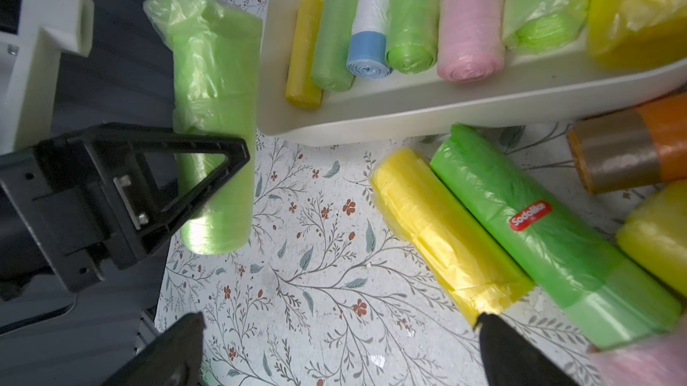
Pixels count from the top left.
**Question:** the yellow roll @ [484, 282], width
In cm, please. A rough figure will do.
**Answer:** 4 centimetres.

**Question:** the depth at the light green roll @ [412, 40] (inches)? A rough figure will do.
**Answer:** 9 inches.

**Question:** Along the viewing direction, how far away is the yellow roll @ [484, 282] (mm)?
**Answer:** 177 millimetres.

